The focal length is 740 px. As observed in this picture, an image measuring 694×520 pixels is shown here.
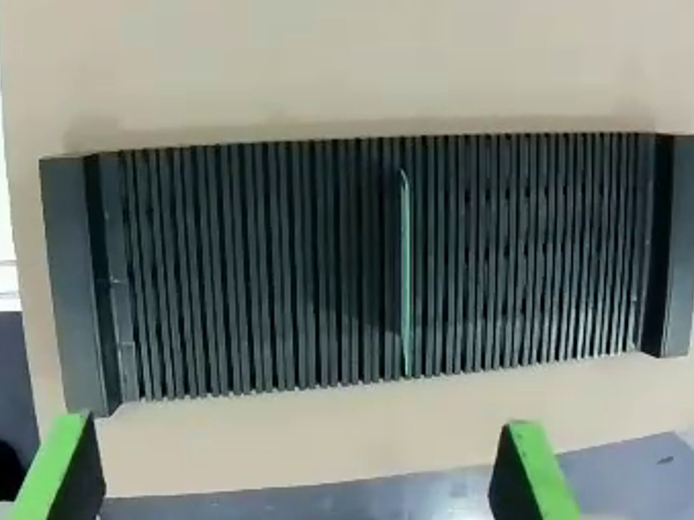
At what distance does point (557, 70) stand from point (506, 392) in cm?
25.6

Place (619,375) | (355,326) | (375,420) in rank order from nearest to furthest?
(355,326), (375,420), (619,375)

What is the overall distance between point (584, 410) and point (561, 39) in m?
0.308

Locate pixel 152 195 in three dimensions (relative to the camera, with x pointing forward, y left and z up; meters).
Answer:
(0.466, 0.127, 0.042)

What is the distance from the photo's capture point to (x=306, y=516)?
5.219 ft

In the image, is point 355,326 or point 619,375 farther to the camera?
point 619,375

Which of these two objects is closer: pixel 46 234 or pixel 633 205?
pixel 46 234

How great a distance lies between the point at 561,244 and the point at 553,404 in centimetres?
14.3

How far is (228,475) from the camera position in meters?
0.546

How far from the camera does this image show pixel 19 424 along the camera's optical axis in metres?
1.409

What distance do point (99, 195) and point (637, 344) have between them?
43.2 centimetres

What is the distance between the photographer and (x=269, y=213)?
48.7 centimetres

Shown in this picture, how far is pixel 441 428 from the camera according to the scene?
22.70 inches

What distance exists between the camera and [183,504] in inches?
59.92

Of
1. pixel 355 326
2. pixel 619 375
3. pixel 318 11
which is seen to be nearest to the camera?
pixel 318 11

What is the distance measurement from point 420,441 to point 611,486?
56.43 inches

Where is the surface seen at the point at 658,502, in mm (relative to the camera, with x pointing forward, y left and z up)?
(1838, -870, -672)

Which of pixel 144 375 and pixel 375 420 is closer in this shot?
pixel 144 375

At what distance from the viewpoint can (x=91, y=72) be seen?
46.2 cm

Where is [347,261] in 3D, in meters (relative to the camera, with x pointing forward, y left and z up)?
(0.506, 0.000, -0.001)

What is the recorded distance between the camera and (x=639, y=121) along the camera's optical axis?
0.554 metres

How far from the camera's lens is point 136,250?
47.2cm

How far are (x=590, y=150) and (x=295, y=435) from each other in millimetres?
309
